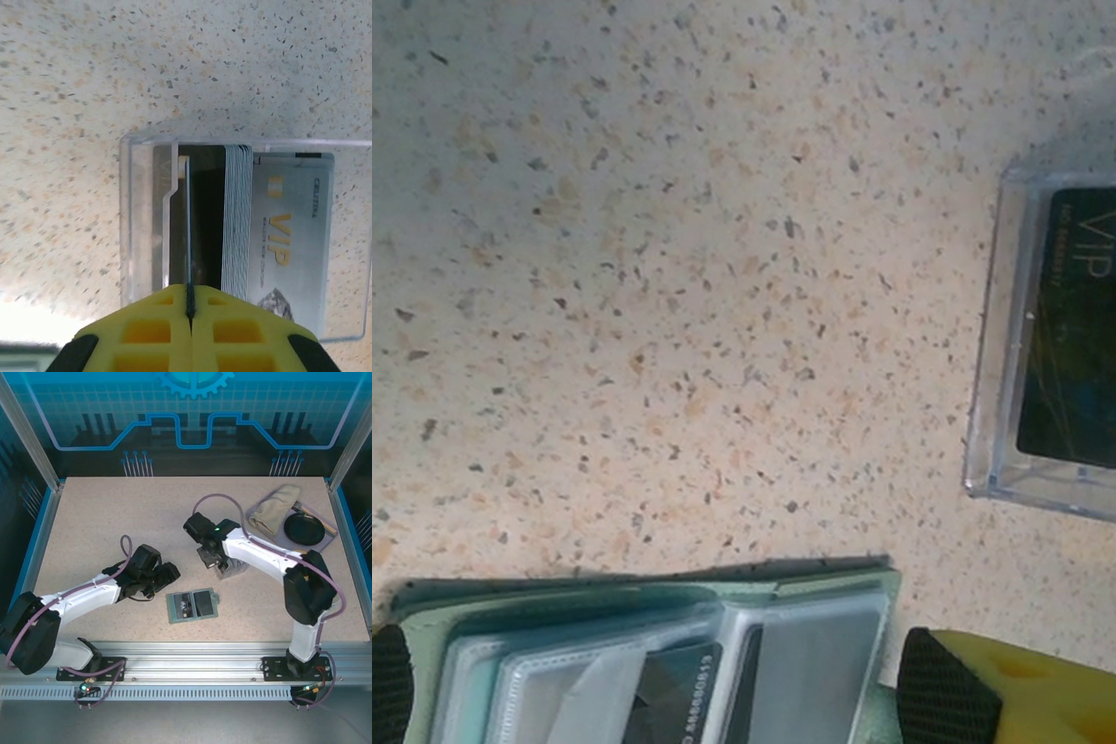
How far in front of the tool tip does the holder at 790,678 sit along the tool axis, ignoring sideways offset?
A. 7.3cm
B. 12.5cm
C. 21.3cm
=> A
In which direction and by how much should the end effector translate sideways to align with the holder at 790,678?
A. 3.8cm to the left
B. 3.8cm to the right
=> B
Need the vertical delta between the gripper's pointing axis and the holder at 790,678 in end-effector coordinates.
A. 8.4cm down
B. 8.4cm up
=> A
